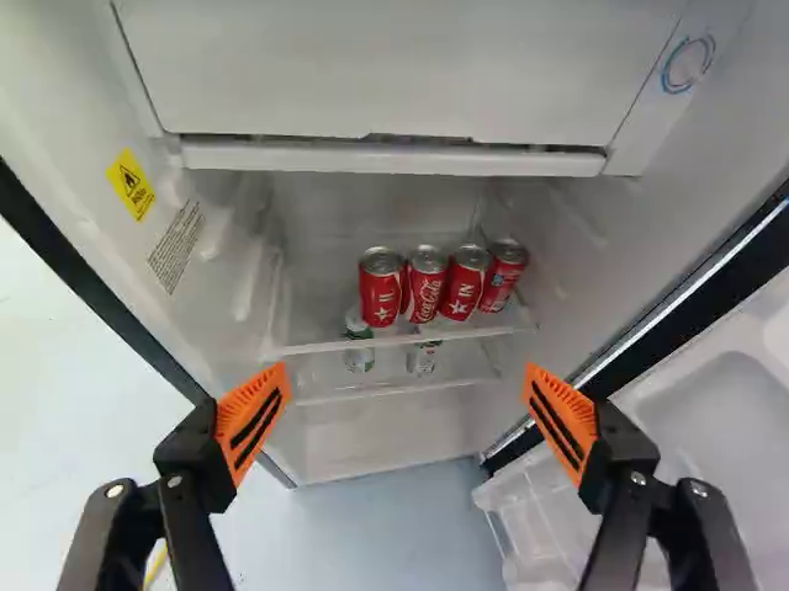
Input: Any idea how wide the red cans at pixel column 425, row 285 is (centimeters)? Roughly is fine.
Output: roughly 4cm
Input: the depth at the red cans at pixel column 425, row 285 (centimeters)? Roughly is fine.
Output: roughly 37cm
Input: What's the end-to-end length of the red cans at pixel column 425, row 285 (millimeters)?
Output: roughly 107mm
